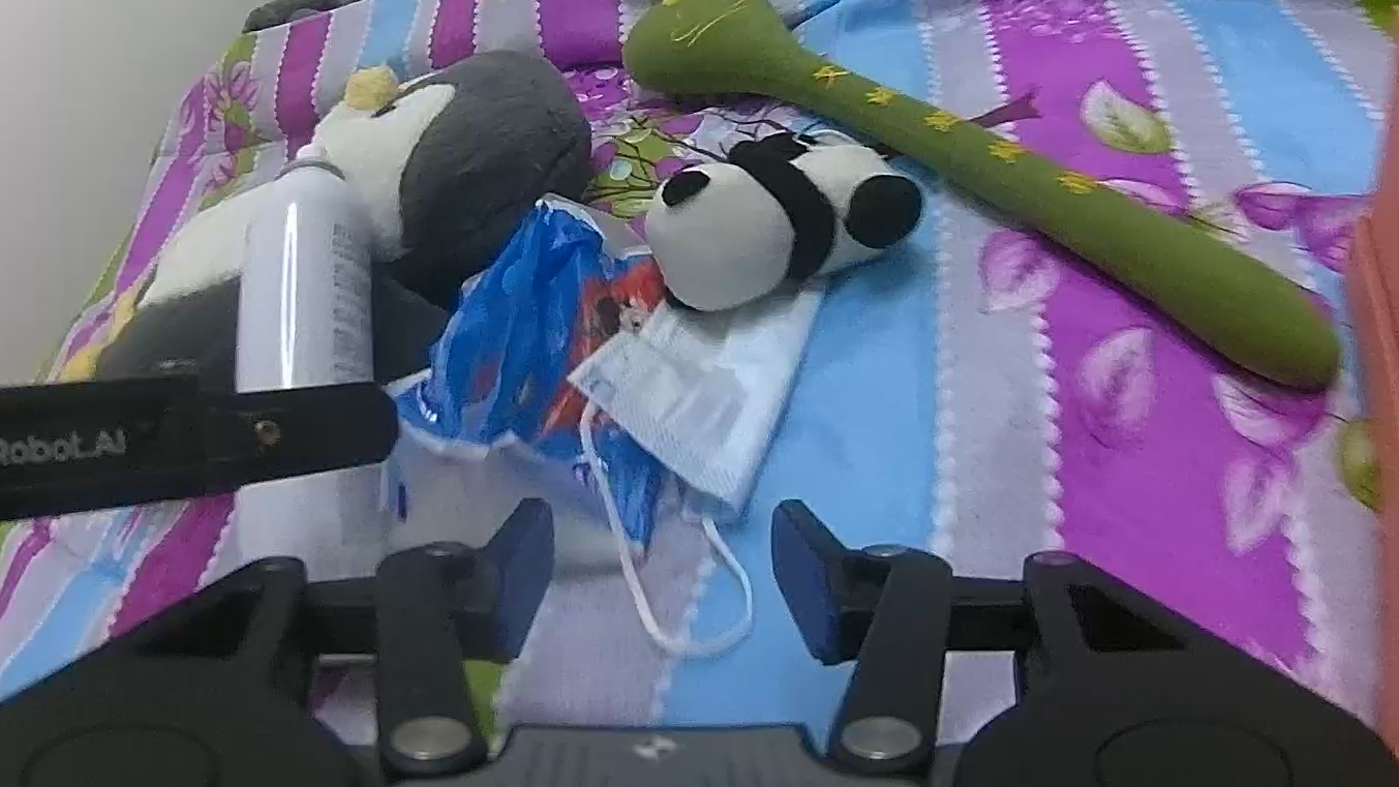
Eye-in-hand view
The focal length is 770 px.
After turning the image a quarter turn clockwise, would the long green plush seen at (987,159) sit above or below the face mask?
below
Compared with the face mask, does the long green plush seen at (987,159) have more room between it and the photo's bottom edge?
yes
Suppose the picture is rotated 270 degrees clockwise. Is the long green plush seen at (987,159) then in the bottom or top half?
top
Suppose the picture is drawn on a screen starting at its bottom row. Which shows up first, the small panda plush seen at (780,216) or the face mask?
the face mask
